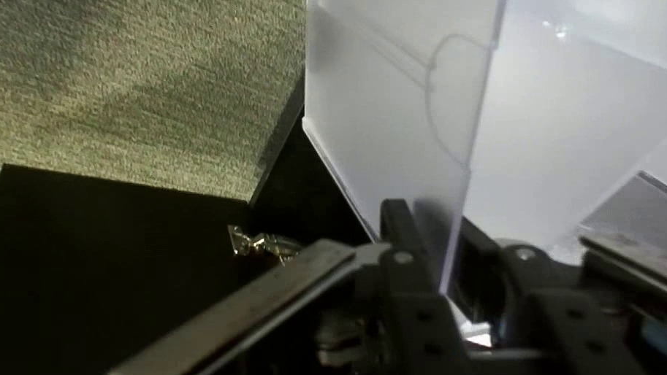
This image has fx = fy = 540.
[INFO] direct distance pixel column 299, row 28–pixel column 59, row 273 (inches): 18.7
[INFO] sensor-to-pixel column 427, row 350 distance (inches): 3.5
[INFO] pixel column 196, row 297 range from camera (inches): 23.5
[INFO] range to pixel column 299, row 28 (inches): 31.7
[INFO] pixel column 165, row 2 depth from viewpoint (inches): 29.0
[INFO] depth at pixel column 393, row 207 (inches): 6.3
